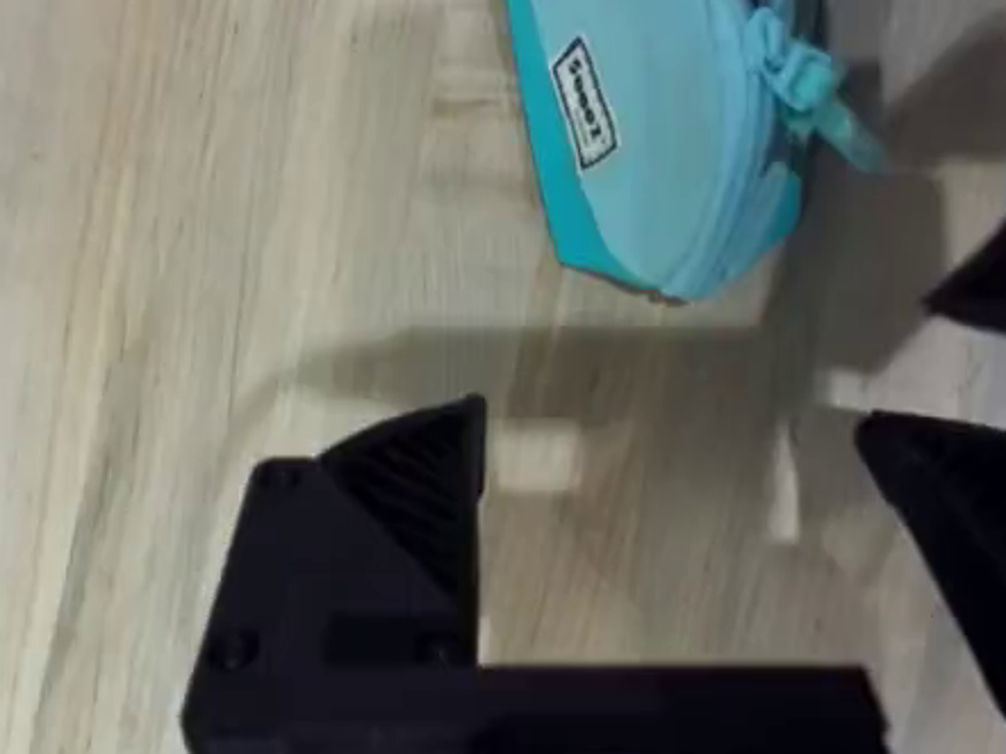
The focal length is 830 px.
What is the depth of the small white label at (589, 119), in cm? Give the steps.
Physical size ~ 3.4 cm
Edge pixels: (568, 47), (601, 160)
Size in the image = sqrt((601 - 568)**2 + (160 - 47)**2) = 118 px
Depth = focal length * physical size / size in the image = 830 * 3.4 / 118 = 23.9 cm
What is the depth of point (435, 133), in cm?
27.5
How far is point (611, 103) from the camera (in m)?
0.220
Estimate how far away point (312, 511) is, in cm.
14.9
